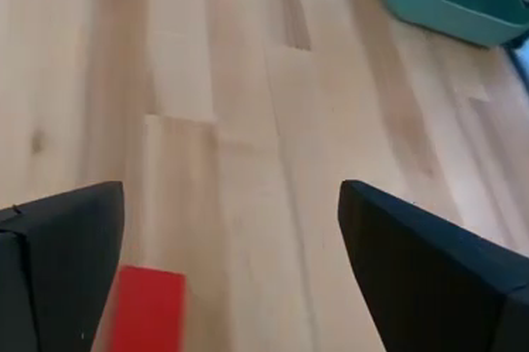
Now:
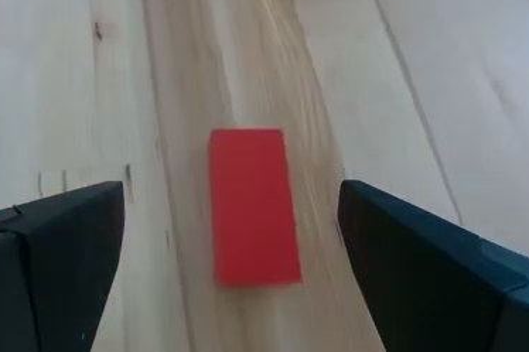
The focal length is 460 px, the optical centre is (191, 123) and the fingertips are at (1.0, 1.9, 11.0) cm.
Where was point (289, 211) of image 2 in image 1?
out of view
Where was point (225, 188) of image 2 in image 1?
[124, 327]
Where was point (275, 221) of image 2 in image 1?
out of view
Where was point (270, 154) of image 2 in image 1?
[170, 298]
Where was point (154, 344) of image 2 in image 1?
out of view
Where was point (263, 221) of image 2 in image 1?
out of view
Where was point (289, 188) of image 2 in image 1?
[181, 336]
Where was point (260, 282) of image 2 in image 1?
out of view
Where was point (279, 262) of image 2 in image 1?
out of view
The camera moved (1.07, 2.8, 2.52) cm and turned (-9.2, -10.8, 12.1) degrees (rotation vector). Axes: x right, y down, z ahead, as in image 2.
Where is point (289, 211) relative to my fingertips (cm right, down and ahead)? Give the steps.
Match in image 1: out of view, so can't triangulate
Depth ≈ 17.6 cm
Right of the camera = (x - centre x) · depth / focal length = (289 - 191) · 17.6 / 460 = 3.7 cm
Down from the camera = (y - centre y) · depth / focal length = (211 - 123) · 17.6 / 460 = 3.4 cm
Offset = (right, down, depth) - fingertips = (3.7, 3.4, 17.6) - (1.0, 1.9, 11.0) = (2.7, 1.5, 6.6) cm
Would closing now pinch that exact spot? no
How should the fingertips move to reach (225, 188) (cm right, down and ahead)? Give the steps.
Match in image 1: (124, 327)
Lens distortion: small
Corrected for the turn = (124, 327) rotated by (9.2, 10.8, -12.1) degrees = (246, 244)
Shift in y = 244 - 188 = 56 px
Pixels from centre = 244 - 123 = 121 px
Depth = (focal length · move down - pixels from centre · move ahead) / shift = (460 · 2.8 - 121 · 2.52) / 56 = (1288 - 304.92) / 56 = 983.08 / 56 = 17.6 cm
Right of the camera = (x - centre x) · depth / focal length = (225 - 191) · 17.6 / 460 = 1.3 cm
Down from the camera = (y - centre y) · depth / focal length = (188 - 123) · 17.6 / 460 = 2.5 cm
Offset = (right, down, depth) - fingertips = (1.3, 2.5, 17.6) - (1.0, 1.9, 11.0) = (0.3, 0.6, 6.6) cm
Would closing now pinch that exact spot? no
